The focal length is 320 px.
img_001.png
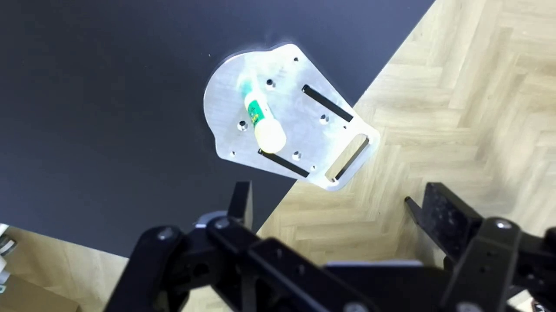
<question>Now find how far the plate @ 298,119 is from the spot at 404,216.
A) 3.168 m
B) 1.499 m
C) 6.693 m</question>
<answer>B</answer>
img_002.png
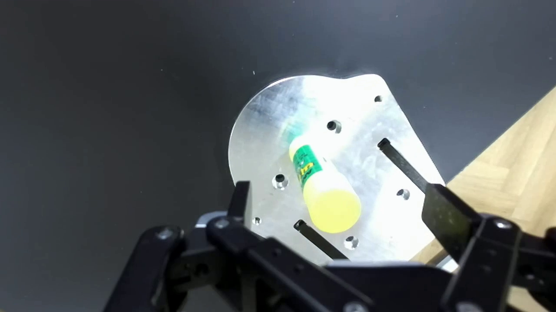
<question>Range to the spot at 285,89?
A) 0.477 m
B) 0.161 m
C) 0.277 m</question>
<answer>C</answer>
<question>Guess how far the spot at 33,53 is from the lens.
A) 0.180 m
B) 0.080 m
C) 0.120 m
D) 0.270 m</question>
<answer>D</answer>
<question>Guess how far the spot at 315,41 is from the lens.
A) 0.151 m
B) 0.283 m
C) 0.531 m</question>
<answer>B</answer>
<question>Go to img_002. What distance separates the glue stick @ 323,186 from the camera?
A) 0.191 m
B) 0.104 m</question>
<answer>A</answer>
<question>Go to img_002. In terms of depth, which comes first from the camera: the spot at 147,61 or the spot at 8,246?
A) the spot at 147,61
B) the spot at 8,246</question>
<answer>A</answer>
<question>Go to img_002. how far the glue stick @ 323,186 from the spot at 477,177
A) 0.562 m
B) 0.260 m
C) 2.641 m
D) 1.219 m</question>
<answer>D</answer>
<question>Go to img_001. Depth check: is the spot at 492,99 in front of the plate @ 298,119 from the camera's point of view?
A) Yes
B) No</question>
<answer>B</answer>
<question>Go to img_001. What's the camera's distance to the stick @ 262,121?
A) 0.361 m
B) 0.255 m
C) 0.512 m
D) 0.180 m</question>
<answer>A</answer>
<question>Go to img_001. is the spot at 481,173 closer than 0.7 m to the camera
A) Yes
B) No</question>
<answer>B</answer>
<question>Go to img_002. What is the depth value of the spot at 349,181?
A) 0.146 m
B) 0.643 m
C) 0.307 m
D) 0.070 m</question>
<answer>C</answer>
